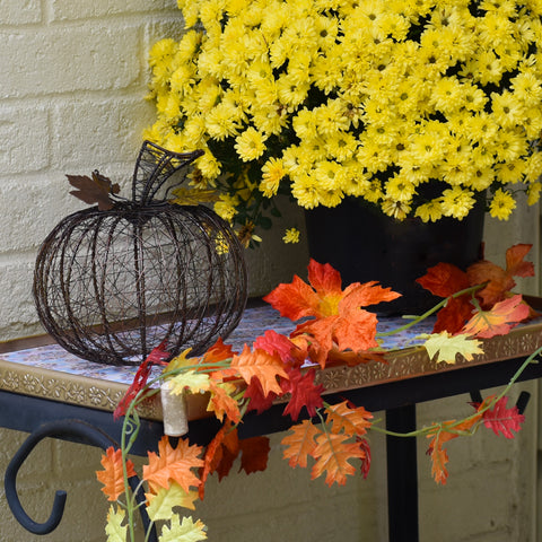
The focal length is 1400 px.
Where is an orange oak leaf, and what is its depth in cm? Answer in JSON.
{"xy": [447, 436], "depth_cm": 137.9}
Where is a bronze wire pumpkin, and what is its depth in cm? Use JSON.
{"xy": [141, 272], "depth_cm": 134.2}
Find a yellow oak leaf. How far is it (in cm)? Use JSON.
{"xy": [452, 347], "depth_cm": 130.9}
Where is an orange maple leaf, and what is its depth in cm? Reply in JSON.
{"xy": [331, 311], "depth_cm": 139.0}
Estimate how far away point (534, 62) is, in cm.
145.8
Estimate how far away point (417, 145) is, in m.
1.416
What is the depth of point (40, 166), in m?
1.607
